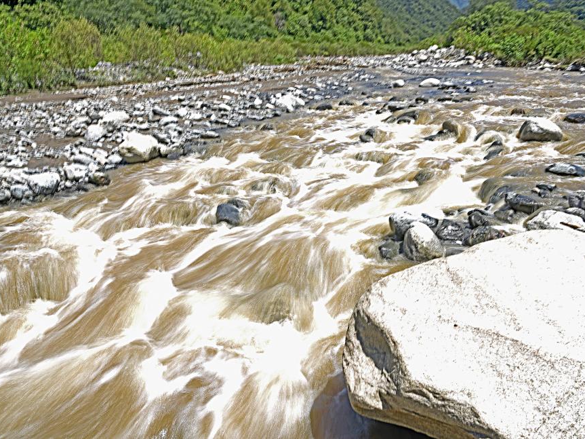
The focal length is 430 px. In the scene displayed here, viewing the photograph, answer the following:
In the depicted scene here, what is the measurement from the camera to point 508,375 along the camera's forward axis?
6.80 feet

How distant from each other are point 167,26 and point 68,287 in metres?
44.1

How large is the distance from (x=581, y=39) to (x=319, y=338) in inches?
1242

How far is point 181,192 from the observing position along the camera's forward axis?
7.73 meters

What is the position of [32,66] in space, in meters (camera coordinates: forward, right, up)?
(17.40, -10.58, 6.20)

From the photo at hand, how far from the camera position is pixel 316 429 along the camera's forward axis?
9.77 ft

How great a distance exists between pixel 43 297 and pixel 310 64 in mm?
29123

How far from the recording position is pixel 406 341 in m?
2.32

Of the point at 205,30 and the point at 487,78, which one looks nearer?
the point at 487,78

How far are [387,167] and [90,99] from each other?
12569 mm

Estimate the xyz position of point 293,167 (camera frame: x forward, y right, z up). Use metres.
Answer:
(8.77, 0.02, 1.06)

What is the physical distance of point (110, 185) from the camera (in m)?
8.15

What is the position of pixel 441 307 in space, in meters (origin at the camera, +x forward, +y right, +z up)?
(2.50, 0.87, -0.52)

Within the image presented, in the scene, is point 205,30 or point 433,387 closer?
point 433,387

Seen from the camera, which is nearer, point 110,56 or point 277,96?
point 277,96

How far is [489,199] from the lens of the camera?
587 cm

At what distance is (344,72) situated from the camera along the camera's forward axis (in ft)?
88.5

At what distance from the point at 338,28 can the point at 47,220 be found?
6697 centimetres

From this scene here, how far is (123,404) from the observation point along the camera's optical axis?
11.1 ft

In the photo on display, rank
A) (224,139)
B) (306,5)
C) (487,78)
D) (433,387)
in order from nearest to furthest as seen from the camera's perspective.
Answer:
(433,387) → (224,139) → (487,78) → (306,5)

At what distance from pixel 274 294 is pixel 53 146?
8243 mm

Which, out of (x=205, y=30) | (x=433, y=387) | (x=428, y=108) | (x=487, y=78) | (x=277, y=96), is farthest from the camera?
(x=205, y=30)

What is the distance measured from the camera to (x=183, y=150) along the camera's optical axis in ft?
33.0
